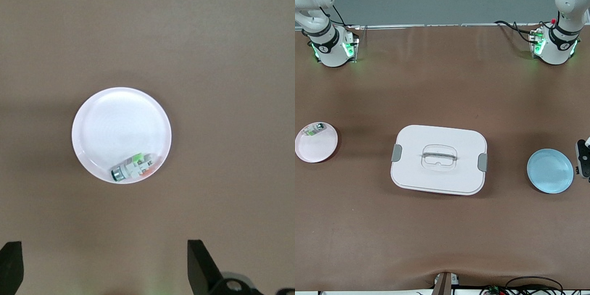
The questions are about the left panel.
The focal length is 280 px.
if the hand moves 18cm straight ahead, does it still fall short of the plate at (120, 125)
yep
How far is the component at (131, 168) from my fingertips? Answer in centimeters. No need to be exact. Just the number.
36
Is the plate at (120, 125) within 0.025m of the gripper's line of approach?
nope
